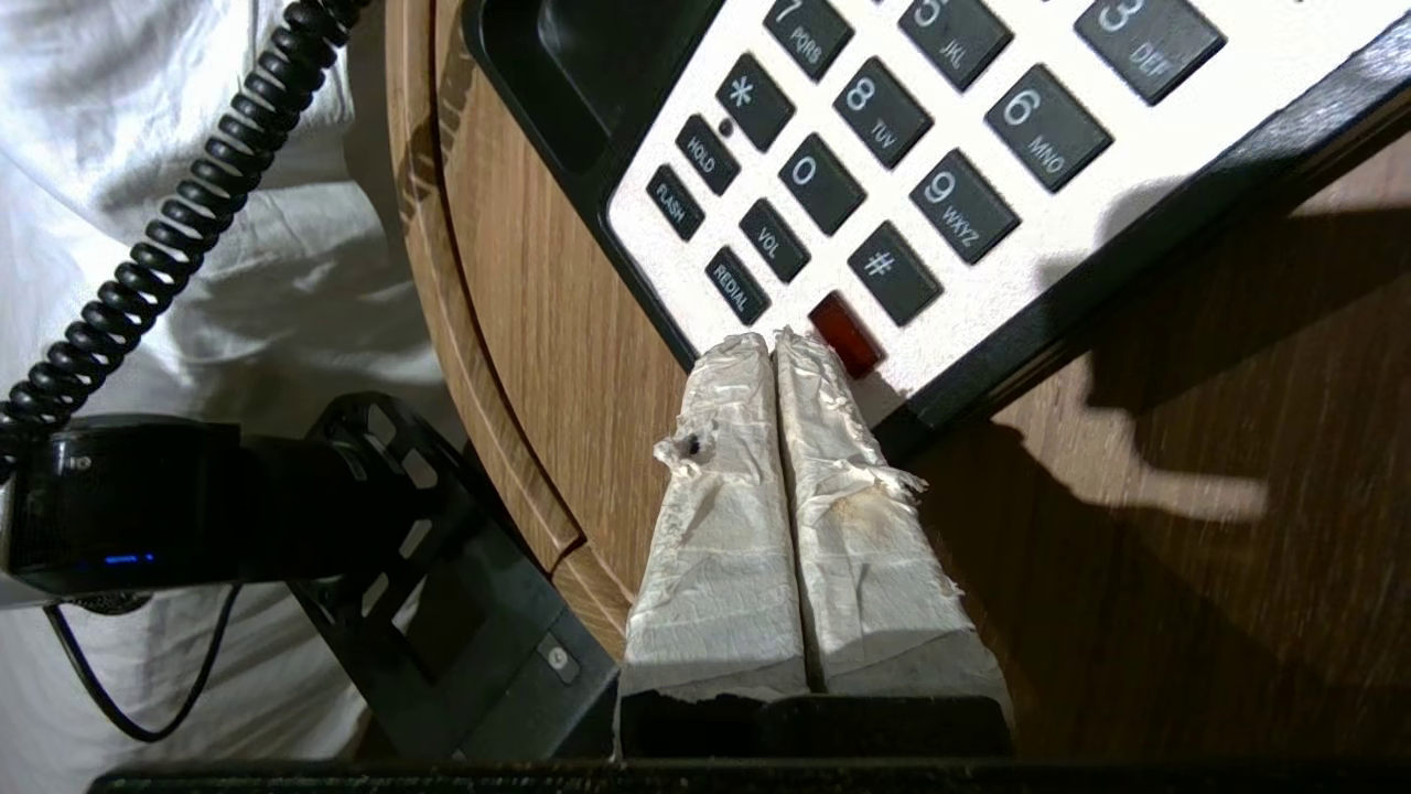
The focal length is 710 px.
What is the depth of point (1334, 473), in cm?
11.6
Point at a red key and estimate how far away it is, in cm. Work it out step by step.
Position in the image: (847, 334)
Edges: (821, 302), (871, 370)
Apparent size = sqrt((871 - 821)^2 + (370 - 302)^2) = 84 px
Actual size: about 1.5 cm
Depth = focal length * actual size / apparent size = 710 * 1.5 / 84 = 12.7 cm
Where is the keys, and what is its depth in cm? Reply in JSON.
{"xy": [937, 197], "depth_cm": 10.7}
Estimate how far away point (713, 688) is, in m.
0.069
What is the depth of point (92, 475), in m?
0.315
